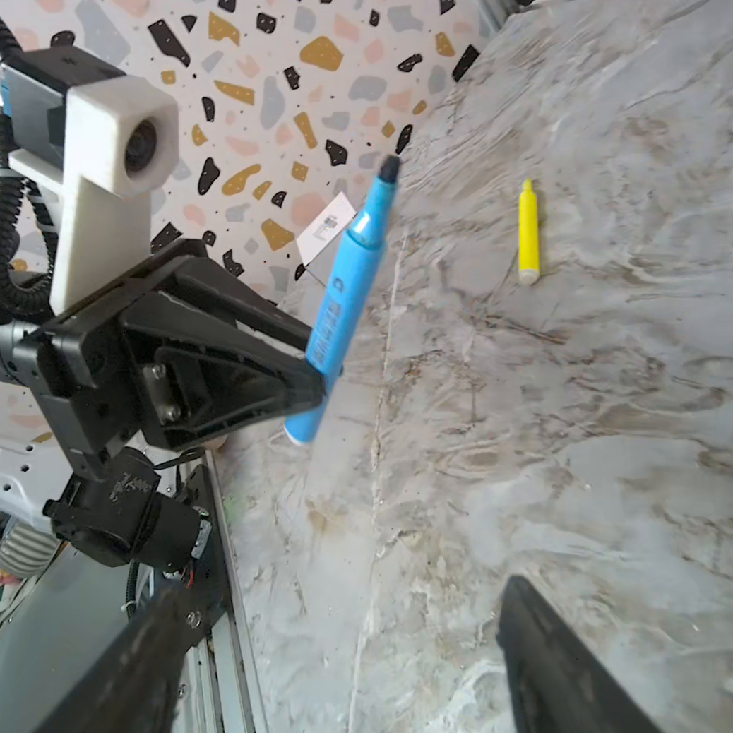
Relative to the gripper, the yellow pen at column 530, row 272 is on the right.
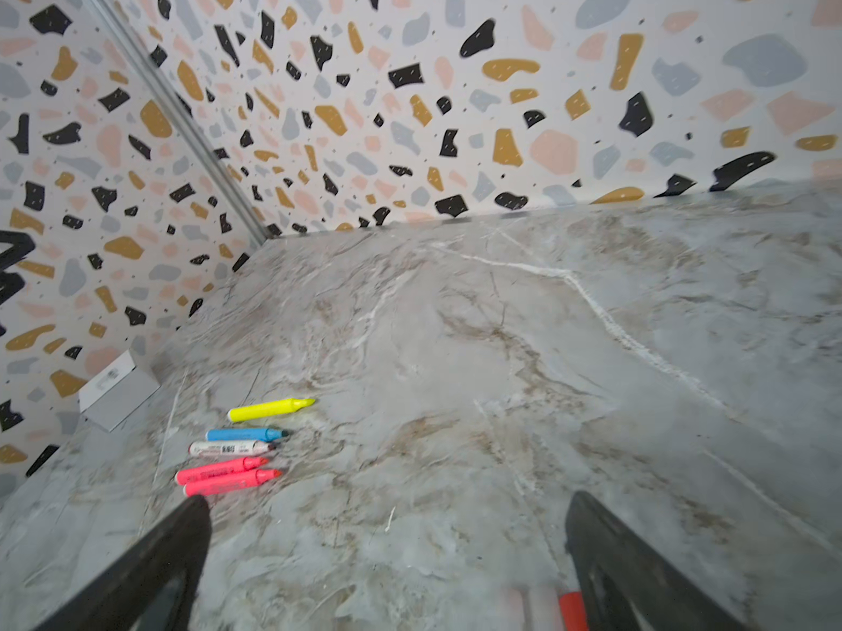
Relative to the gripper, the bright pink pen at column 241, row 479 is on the left.
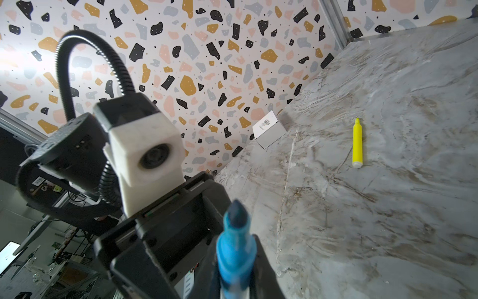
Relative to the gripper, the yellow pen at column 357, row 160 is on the right.
